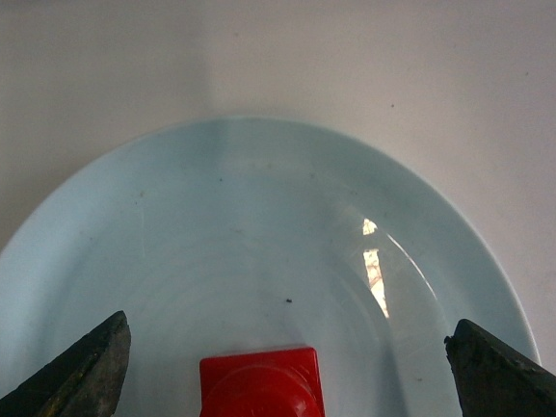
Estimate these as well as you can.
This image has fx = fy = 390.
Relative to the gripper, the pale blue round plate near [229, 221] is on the left.
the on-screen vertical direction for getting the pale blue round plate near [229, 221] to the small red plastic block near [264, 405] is down
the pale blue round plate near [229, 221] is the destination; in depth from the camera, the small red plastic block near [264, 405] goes farther
